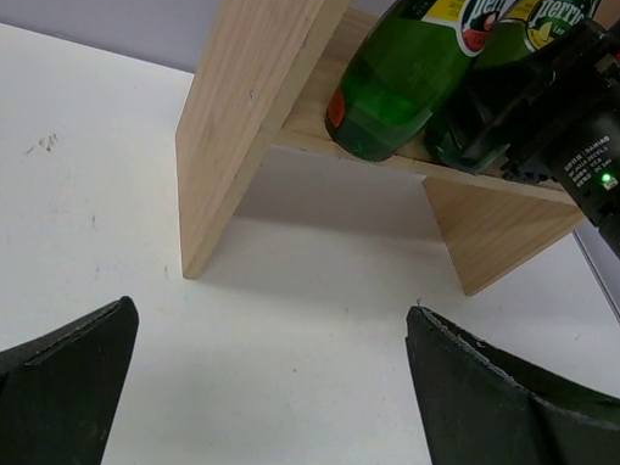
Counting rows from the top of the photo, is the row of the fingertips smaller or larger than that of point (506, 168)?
larger
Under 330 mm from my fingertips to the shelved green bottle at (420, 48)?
yes
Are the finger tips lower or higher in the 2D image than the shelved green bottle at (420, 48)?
lower
